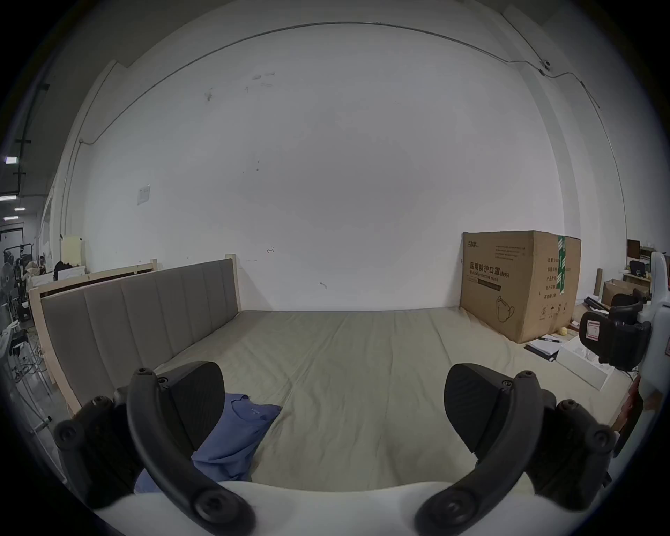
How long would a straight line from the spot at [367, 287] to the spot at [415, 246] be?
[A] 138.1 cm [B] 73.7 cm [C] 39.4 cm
C
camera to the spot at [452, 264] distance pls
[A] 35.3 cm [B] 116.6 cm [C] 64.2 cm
B
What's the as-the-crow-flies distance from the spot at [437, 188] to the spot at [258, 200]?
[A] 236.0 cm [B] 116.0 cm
B
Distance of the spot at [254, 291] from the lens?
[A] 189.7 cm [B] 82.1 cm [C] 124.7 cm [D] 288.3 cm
C
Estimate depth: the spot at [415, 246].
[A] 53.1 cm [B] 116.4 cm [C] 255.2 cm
B
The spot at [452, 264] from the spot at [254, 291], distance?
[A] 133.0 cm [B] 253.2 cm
A
